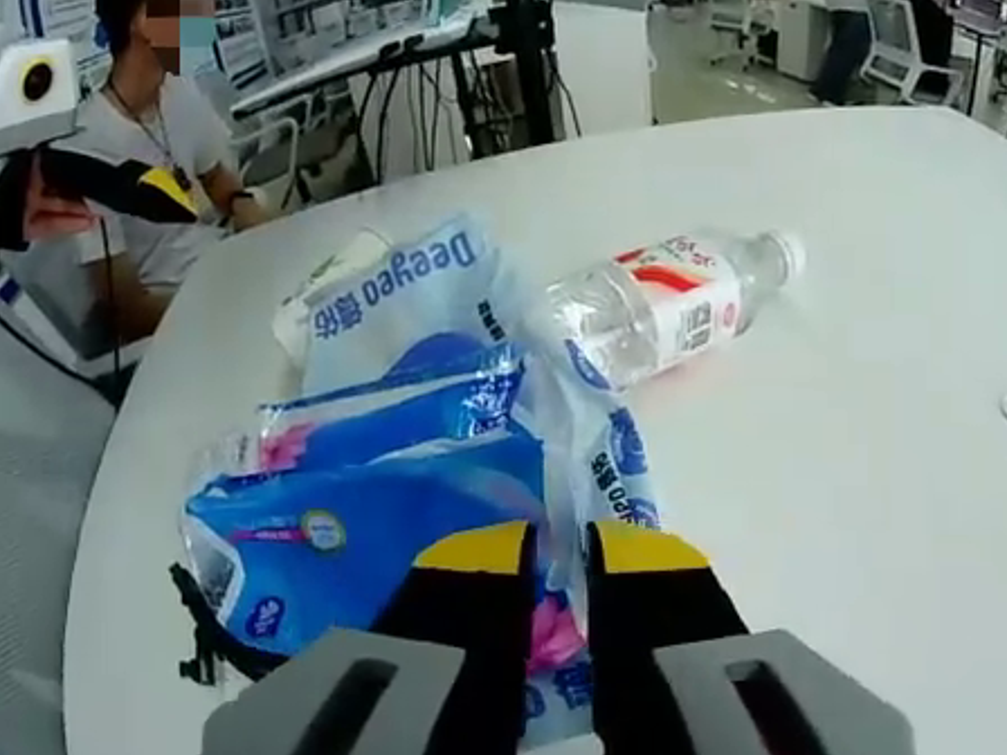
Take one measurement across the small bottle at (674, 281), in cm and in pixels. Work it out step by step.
Actual span ≈ 5.5 cm
Endpoints: (657, 245), (706, 348)
Apparent span = √((706 − 657)² + (348 − 245)²) = 114 px
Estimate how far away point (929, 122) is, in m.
0.520
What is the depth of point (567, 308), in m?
0.198
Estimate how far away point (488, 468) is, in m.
0.124
